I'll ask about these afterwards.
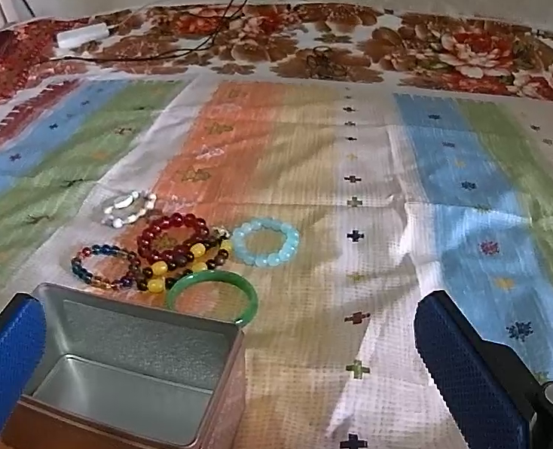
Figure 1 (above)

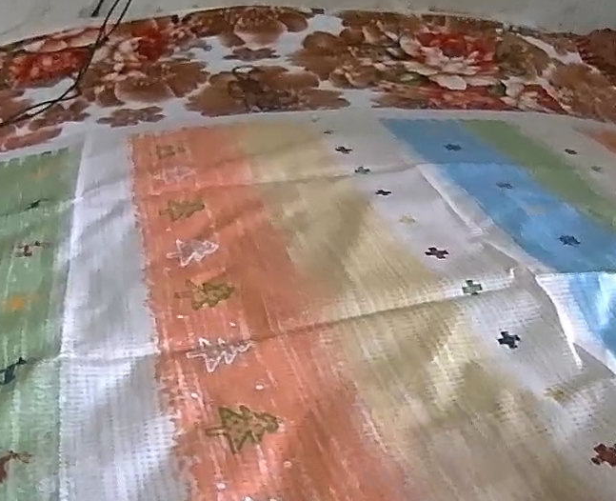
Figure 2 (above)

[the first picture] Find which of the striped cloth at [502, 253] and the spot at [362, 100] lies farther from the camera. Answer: the spot at [362, 100]
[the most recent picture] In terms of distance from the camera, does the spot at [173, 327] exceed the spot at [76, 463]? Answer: yes
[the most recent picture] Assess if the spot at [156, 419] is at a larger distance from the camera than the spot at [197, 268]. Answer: no
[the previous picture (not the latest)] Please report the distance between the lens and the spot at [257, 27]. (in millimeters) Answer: 1059 mm
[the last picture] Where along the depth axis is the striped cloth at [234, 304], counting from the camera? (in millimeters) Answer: 412 mm
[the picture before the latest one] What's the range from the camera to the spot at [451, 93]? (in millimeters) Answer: 819 mm
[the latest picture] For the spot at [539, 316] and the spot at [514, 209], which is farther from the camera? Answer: the spot at [514, 209]
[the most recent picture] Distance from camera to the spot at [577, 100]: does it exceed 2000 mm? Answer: no
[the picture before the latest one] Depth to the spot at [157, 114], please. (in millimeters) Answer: 694 mm
